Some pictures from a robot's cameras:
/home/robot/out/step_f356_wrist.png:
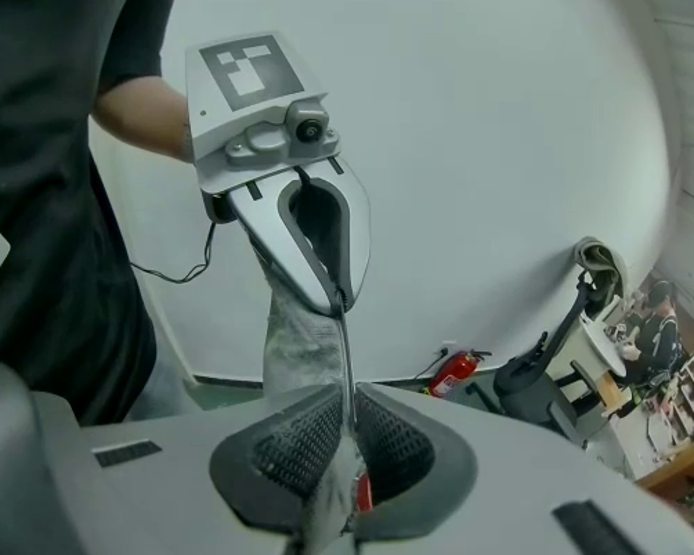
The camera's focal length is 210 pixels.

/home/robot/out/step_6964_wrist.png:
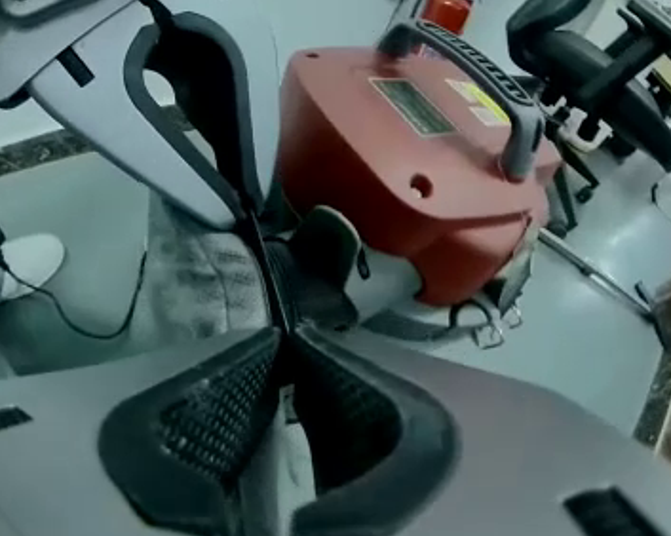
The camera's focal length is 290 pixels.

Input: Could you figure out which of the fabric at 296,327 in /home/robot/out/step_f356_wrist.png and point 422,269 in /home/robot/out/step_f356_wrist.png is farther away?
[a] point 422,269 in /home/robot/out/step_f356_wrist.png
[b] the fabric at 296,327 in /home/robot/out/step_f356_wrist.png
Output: [a] point 422,269 in /home/robot/out/step_f356_wrist.png
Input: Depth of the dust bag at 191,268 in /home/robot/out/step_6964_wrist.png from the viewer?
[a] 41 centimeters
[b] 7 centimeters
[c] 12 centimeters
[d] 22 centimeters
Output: [c] 12 centimeters
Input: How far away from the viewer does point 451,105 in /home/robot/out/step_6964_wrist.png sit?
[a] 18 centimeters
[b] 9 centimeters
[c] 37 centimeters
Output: [a] 18 centimeters
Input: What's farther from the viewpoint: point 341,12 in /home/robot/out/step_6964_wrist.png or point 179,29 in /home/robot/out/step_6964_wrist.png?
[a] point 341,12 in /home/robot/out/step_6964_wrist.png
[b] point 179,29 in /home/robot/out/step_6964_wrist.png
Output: [a] point 341,12 in /home/robot/out/step_6964_wrist.png
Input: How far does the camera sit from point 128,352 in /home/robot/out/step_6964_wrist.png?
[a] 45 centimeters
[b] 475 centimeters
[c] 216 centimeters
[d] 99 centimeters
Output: [a] 45 centimeters
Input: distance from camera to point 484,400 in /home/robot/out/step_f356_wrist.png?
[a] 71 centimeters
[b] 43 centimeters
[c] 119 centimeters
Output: [c] 119 centimeters
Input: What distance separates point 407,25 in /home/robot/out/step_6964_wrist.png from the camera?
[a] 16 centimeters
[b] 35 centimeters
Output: [a] 16 centimeters
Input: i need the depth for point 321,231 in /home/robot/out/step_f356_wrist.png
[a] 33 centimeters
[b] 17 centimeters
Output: [b] 17 centimeters
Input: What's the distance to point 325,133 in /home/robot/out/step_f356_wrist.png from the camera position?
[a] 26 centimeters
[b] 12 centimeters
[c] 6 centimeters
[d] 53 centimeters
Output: [b] 12 centimeters
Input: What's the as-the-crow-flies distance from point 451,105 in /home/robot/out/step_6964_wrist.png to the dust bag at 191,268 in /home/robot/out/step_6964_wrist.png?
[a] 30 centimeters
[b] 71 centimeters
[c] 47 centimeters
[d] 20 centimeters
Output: [d] 20 centimeters
